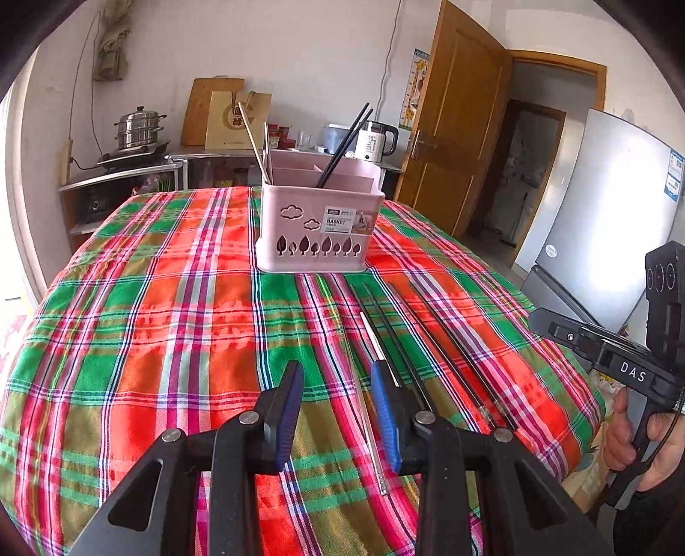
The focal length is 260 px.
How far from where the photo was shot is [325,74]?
3.881 ft

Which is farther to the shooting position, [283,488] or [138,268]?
[138,268]

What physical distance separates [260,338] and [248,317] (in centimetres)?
3.0

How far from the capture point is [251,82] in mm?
1090

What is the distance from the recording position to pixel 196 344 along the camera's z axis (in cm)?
20.7

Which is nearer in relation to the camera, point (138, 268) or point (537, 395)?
point (537, 395)

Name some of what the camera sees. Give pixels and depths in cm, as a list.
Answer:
- plaid tablecloth (171, 325): 21.5 cm
- pink basket (319, 223): 30.0 cm
- silver chopstick (371, 338): 25.8 cm

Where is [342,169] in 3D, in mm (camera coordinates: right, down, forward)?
(4, -189, 348)

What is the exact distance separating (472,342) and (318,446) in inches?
8.57

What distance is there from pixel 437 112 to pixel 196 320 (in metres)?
1.584

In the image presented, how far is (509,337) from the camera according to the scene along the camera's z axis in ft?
1.012

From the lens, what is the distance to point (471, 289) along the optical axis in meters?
0.382

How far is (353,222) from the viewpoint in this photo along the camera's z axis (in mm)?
313

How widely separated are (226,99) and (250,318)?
1283 mm

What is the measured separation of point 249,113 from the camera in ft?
3.353

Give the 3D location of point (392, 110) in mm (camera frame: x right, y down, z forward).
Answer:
(372, -1320, 1459)

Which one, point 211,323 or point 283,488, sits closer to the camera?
point 283,488

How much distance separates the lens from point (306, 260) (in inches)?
12.93
